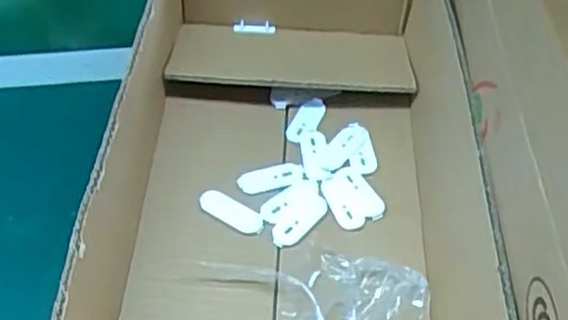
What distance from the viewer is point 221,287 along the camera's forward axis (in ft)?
1.43

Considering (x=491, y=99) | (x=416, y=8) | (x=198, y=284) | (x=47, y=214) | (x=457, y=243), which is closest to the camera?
(x=491, y=99)

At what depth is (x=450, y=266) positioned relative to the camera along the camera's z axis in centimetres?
69.3

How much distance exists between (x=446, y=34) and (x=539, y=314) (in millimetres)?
317

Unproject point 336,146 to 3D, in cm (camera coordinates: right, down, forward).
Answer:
(4.1, -1.0, 52.6)

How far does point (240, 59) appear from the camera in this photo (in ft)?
2.11

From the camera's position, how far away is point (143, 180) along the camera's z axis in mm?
486

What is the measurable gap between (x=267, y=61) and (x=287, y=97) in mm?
101

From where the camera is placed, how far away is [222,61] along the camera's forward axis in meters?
0.64

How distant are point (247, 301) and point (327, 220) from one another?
90 mm

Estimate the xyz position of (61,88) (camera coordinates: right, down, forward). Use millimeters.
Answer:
(-193, -61, 574)

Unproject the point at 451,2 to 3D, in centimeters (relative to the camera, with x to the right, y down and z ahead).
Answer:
(12.5, -11.7, 51.6)

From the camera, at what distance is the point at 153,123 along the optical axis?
20.45 inches

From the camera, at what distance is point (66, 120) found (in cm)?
56.1

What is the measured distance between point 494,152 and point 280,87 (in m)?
0.20

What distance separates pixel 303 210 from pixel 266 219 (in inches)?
1.09

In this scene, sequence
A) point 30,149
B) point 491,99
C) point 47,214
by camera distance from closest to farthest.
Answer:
point 491,99 → point 47,214 → point 30,149

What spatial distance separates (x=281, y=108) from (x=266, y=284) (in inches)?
7.00

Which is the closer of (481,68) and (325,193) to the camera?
(481,68)

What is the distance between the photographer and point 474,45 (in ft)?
1.45

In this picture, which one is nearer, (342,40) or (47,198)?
(47,198)

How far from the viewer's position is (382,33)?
0.63 m

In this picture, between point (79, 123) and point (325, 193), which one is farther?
point (79, 123)
